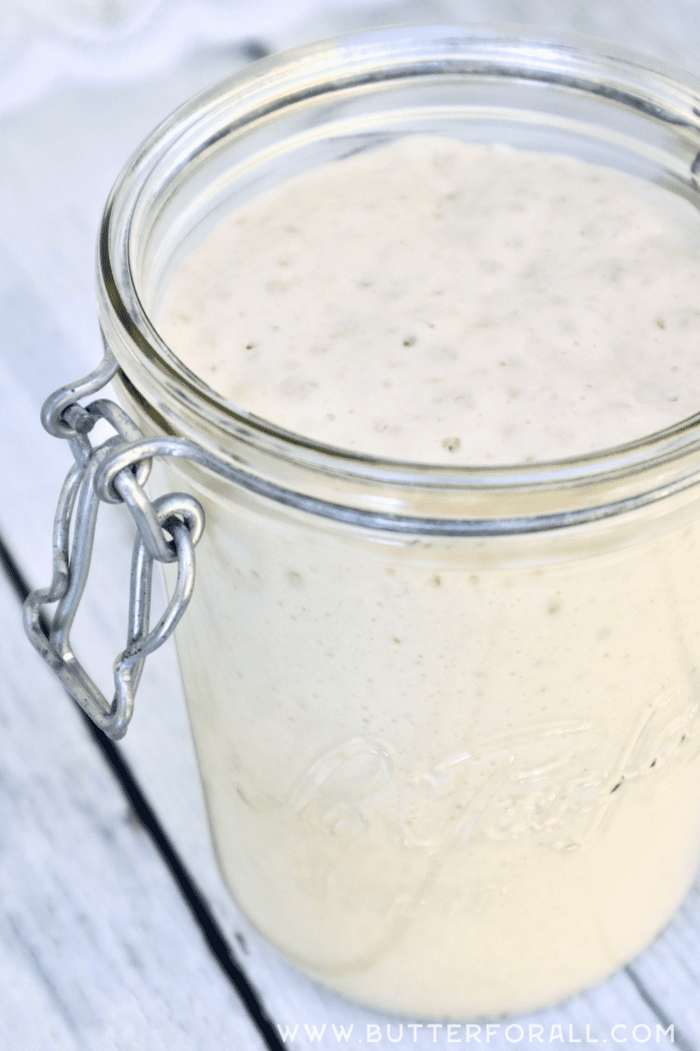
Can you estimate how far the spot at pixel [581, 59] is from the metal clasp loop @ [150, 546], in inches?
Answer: 5.5 inches
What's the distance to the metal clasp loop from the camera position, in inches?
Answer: 10.9 inches
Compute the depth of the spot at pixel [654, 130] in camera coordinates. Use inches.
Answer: 13.7 inches
